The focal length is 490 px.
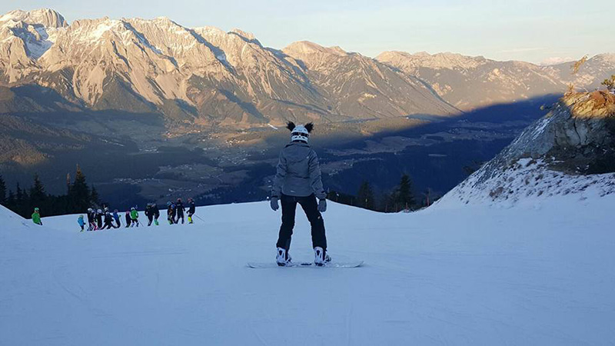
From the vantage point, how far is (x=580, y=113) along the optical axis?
1947 cm

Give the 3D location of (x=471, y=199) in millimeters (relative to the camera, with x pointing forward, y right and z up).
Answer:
(21172, 7032, -1136)

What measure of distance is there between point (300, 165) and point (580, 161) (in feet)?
46.7

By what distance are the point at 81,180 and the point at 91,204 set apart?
3292 mm

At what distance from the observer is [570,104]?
20.8 meters

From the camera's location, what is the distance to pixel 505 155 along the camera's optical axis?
22.8 metres

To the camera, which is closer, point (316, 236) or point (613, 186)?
point (316, 236)

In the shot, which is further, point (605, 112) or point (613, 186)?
point (605, 112)

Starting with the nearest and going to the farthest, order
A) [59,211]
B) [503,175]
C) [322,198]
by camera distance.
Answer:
[322,198], [503,175], [59,211]

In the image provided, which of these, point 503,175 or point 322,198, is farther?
point 503,175

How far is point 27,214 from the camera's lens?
57125 millimetres

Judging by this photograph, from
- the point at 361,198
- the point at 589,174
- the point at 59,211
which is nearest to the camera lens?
the point at 589,174

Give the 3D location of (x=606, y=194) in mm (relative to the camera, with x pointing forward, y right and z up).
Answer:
(13609, 8247, -582)

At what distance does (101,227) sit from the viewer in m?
25.8

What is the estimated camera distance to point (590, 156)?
17750mm

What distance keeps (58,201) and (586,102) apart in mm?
59109

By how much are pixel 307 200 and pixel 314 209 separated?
0.20 m

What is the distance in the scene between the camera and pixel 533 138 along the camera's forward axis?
21344 millimetres

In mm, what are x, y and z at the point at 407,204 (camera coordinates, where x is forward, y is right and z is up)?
(58094, 11794, -3660)

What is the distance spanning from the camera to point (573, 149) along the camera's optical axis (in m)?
18.8

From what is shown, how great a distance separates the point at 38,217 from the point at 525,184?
21403 millimetres

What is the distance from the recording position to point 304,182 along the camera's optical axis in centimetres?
751

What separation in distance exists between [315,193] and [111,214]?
2210cm
